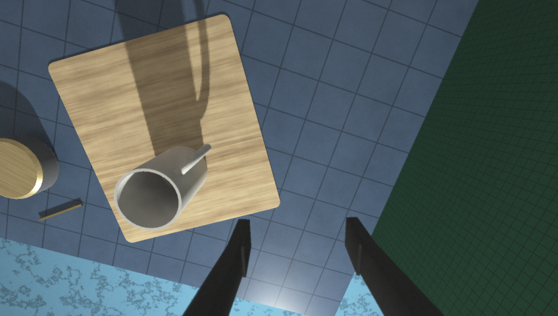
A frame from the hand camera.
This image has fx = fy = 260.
How far to go forward till I'm level with the driver bit near (60, 212), in centimetres? -> 20.1cm.
How far to go forward till I'm level with the mug near (156, 193), in centimetres? -> 16.7cm.
How far to go forward till I'm level with the can near (25, 166), in centimetres? -> 17.2cm.
How far to go forward till I'm level with the point at (516, 244), in centimetres? -> 19.9cm.
How far to go forward till I'm level with the point at (185, 219), in centimetres? -> 20.7cm.
How far to go forward till I'm level with the point at (535, 186), in centimetres? -> 22.3cm.
The point at (516, 244): how far above or below the gripper axis, as the wrist camera sees it, in centimetres? -> Down by 14.4cm.
